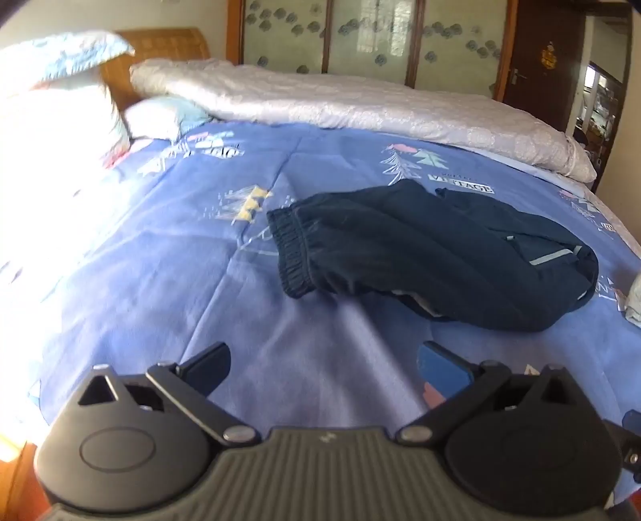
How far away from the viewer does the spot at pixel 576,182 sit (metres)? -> around 0.81 m
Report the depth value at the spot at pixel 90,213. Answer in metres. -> around 0.50 m
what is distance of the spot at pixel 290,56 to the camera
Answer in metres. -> around 1.81 m
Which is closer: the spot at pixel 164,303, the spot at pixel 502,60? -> the spot at pixel 164,303
